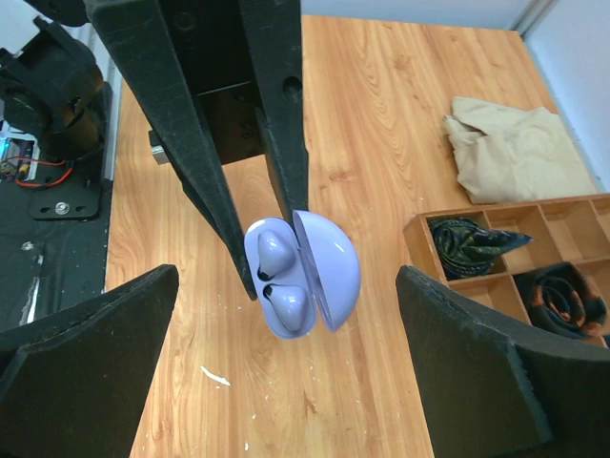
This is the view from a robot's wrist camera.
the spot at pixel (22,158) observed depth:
429 millimetres
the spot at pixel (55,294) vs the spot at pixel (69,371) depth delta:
292 millimetres
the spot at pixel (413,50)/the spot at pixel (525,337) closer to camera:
the spot at pixel (525,337)
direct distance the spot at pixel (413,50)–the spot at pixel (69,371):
695 millimetres
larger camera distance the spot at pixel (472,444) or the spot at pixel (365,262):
the spot at pixel (365,262)
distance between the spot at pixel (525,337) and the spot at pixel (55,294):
422 millimetres
